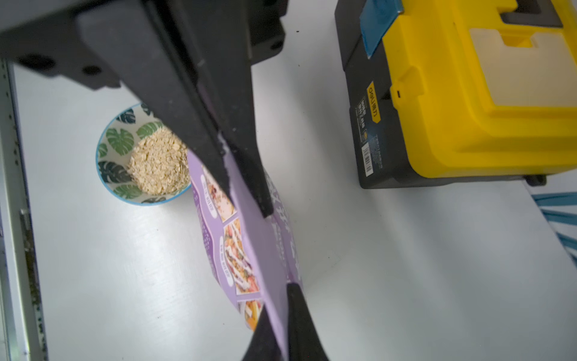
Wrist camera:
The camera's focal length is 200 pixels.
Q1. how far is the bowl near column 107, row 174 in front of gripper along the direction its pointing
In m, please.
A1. 0.141 metres

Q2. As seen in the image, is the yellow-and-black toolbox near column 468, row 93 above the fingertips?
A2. yes

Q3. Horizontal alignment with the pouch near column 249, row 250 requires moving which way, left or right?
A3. left

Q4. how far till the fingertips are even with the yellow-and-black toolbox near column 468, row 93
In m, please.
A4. 0.097 metres

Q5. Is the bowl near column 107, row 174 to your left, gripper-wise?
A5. yes

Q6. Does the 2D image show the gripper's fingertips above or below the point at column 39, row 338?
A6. above

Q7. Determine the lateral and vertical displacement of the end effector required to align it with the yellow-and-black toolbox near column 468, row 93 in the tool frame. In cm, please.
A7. right: 13.5 centimetres; up: 7.3 centimetres

